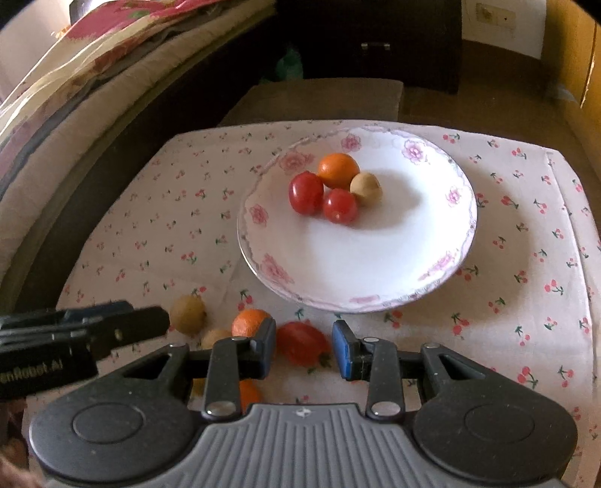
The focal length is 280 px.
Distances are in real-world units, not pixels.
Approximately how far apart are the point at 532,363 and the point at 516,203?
0.14 m

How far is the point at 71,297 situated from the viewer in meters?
0.27

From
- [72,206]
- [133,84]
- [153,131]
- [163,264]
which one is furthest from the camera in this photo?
[153,131]

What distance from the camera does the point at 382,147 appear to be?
0.802 feet

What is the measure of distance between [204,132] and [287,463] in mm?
440

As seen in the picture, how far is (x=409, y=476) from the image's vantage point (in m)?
0.04

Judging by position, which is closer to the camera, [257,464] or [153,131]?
[257,464]

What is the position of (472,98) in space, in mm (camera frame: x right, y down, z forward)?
(577, -551, 704)

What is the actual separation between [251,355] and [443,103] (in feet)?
3.10

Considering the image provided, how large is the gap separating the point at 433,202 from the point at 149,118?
0.46 meters

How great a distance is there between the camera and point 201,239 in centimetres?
26.6

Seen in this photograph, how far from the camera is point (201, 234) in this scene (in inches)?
10.59

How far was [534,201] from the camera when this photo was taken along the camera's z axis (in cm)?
19.4

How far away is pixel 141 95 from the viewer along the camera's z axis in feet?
1.17

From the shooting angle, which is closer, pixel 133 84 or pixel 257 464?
pixel 257 464

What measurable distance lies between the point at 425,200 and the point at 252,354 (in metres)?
0.19

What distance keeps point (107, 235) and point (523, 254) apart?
461mm

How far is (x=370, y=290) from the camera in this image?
18.6 cm

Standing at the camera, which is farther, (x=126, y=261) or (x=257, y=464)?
(x=126, y=261)

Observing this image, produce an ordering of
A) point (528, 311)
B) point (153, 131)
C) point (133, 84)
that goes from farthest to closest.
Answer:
point (153, 131) → point (133, 84) → point (528, 311)

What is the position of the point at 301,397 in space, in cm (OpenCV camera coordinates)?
(-0.1, 9.2, 17.3)

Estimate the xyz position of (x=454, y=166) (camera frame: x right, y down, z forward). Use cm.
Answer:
(12.3, -7.7, 19.5)

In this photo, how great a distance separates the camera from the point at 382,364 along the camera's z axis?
0.08 m
